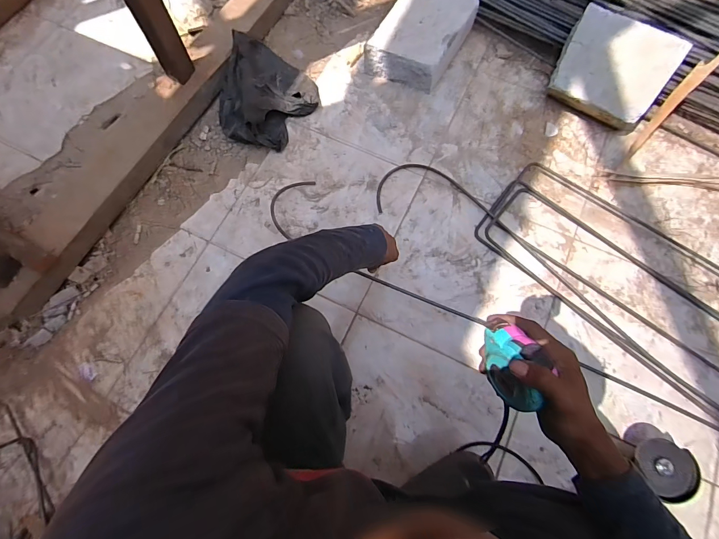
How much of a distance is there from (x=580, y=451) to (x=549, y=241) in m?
0.63

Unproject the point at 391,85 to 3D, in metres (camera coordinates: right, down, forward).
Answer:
(0.091, -0.527, 1.029)

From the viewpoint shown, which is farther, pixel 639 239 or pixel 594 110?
pixel 594 110

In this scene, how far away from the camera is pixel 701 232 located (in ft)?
2.81

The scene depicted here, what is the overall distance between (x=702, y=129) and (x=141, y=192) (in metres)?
1.48

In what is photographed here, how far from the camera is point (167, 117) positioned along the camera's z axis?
3.051 feet

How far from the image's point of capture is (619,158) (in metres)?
0.97

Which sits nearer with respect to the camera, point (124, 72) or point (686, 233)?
point (686, 233)

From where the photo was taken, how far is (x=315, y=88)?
1008 millimetres

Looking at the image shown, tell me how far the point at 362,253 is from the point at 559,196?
67.2cm

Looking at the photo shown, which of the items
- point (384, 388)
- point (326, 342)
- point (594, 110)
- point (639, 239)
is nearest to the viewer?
point (326, 342)

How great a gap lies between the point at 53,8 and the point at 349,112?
1.00 meters

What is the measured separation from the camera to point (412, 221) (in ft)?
2.93

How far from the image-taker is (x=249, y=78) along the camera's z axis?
0.94 meters

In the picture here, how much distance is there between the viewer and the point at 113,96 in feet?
3.31

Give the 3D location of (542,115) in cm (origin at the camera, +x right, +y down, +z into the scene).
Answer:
(51.3, -43.2, 100.5)

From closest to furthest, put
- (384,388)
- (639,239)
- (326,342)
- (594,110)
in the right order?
(326,342) < (384,388) < (639,239) < (594,110)

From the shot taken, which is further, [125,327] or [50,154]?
[50,154]

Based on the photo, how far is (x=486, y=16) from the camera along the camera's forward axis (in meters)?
1.07

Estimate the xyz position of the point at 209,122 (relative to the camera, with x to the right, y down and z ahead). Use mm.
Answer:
(-415, -410, 997)

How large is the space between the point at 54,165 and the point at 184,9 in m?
0.62

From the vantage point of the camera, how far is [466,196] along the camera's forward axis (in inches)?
35.70

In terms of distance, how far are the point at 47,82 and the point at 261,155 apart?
68.6cm
